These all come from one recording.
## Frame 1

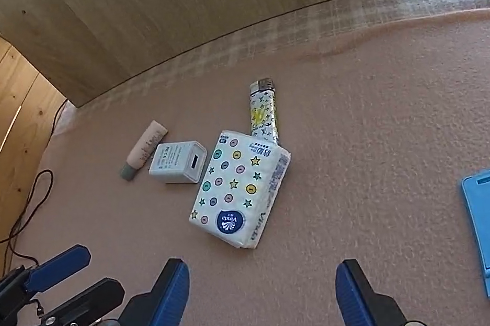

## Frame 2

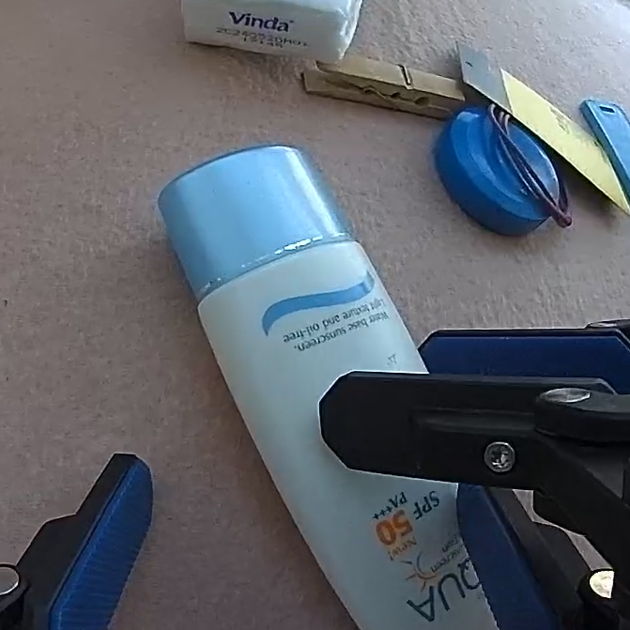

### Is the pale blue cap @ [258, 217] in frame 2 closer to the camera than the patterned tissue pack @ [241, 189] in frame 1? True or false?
True.

